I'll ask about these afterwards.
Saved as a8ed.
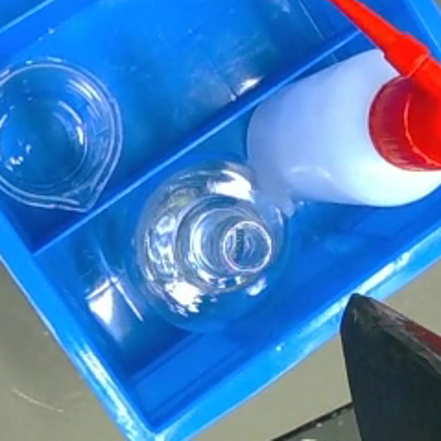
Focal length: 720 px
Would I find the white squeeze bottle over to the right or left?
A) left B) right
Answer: B
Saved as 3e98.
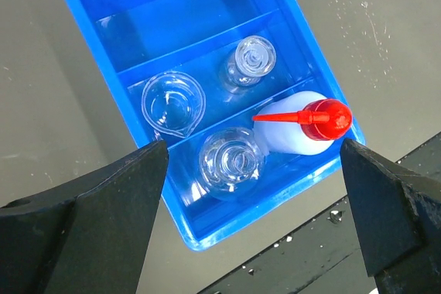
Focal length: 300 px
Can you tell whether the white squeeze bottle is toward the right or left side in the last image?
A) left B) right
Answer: B
